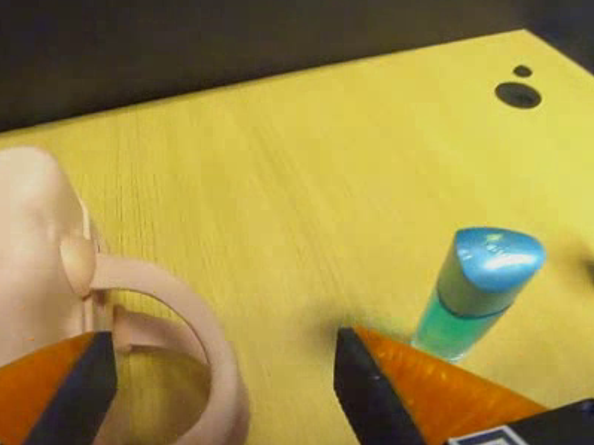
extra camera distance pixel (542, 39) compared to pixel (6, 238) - 43 cm
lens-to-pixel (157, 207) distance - 42 cm
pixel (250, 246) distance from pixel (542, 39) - 57 cm
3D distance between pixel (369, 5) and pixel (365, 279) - 33 cm
